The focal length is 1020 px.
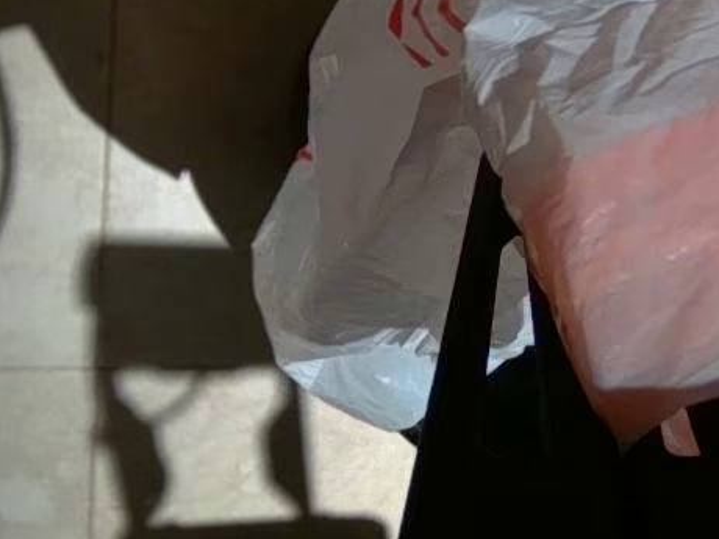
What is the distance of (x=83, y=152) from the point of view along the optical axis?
2.058 ft

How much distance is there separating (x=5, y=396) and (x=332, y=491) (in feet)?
0.733

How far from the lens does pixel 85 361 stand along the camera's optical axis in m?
0.664

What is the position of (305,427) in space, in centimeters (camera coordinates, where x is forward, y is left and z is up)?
(70.7, 3.5, -10.6)

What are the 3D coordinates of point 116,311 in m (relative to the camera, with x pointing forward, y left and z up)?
(0.660, 0.150, -0.025)

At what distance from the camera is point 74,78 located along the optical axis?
614 millimetres

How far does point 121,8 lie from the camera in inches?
23.92

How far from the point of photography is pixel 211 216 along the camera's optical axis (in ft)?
2.163

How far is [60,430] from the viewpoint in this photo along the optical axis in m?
0.671

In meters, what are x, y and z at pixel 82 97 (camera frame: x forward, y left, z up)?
(0.618, 0.163, 0.103)

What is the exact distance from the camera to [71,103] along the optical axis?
61.7 centimetres

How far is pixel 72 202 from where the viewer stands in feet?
2.083

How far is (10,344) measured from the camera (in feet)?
2.134
